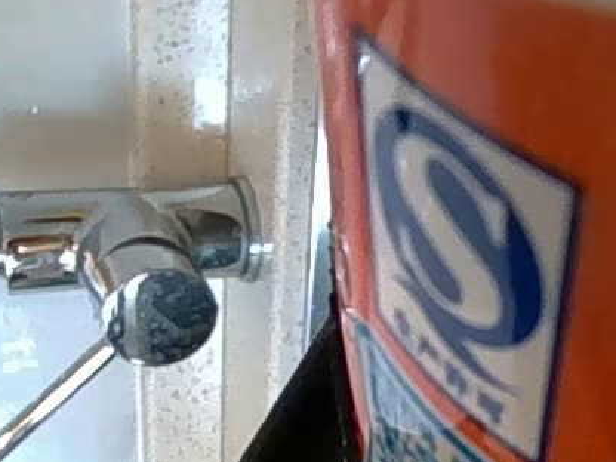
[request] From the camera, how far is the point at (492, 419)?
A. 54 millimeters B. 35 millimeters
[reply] A
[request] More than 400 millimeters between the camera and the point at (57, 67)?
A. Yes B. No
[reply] A
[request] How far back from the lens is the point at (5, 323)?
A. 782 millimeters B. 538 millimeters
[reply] B
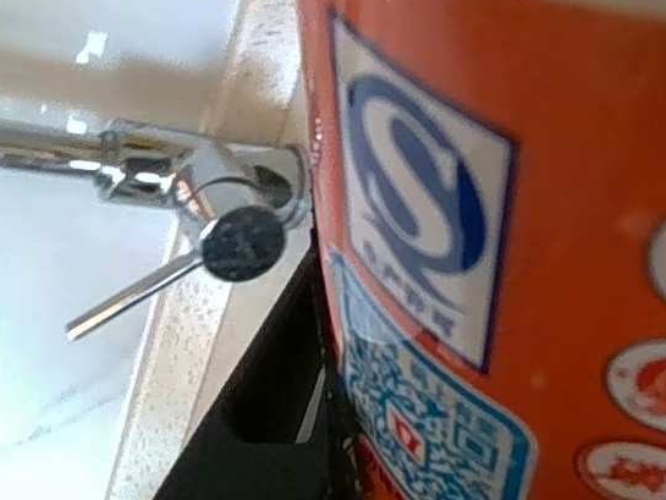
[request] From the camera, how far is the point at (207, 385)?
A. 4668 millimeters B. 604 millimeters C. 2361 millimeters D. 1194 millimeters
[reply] B
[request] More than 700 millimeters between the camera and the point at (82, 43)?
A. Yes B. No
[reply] B
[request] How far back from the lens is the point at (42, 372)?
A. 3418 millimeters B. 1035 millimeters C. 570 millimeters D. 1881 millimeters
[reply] C
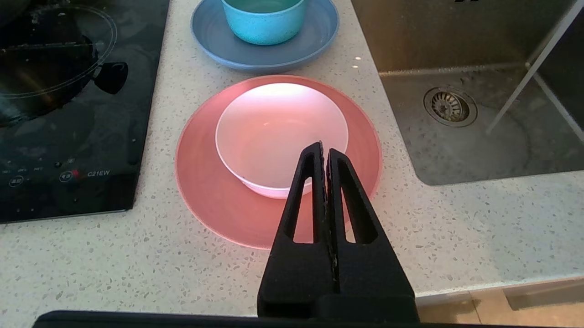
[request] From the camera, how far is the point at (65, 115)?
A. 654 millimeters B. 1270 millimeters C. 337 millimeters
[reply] C
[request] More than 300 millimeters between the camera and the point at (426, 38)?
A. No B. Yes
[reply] B
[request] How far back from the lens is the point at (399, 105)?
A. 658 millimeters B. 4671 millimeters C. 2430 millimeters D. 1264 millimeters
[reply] A
